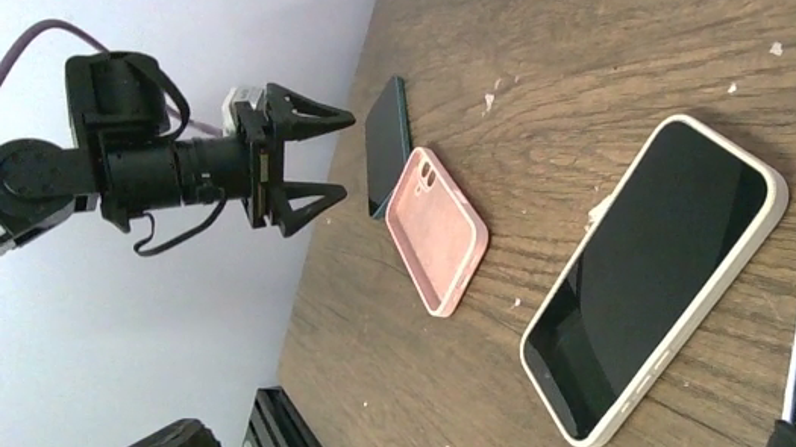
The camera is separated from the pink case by 44.6 centimeters.
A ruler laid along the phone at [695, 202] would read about 14.9 centimeters.
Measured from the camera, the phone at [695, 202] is 24.7 centimeters away.
